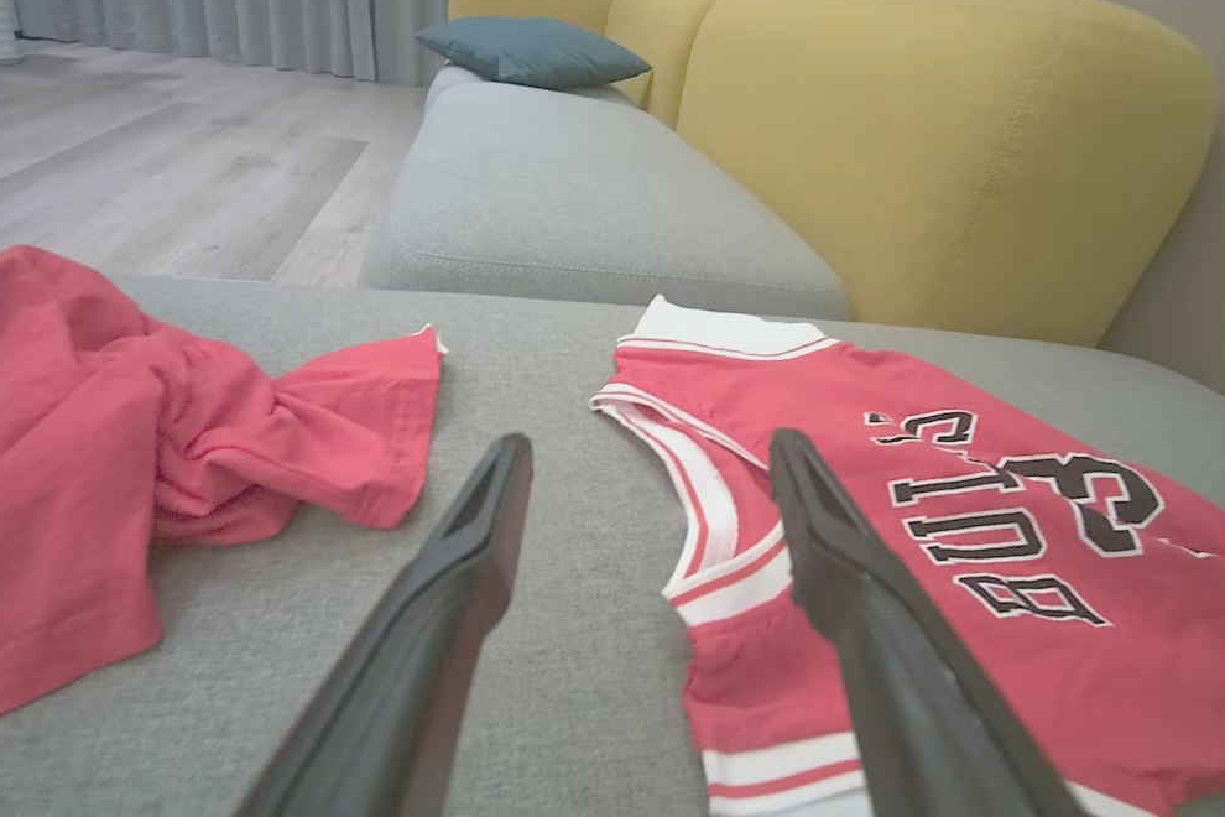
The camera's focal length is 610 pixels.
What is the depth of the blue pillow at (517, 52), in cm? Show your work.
Physical size: about 55.1 cm
Endpoints: (432, 50), (634, 55)
Size in the image = sqrt((634 - 432)^2 + (55 - 50)^2) = 202 px
Distance = focal length * physical size / size in the image = 610 * 55.1 / 202 = 166.4 cm
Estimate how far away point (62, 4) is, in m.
2.737
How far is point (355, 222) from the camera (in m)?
1.496
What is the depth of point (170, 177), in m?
1.535
